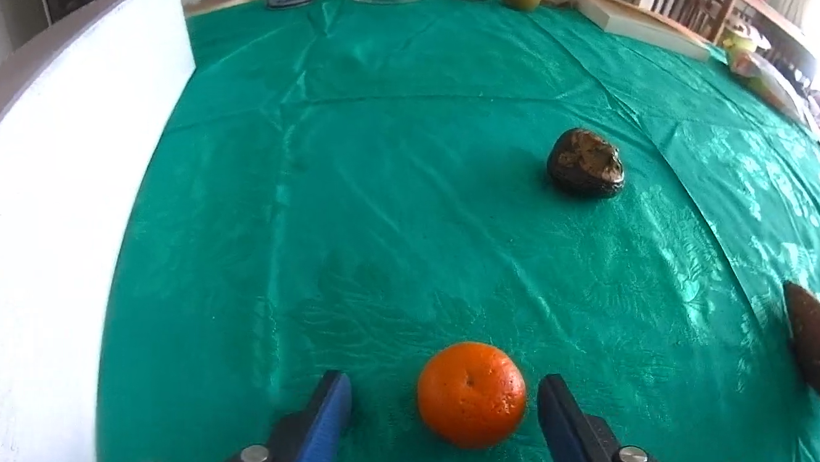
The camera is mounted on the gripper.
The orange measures 1.3 inches across.
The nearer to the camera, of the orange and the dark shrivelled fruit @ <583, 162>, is the orange.
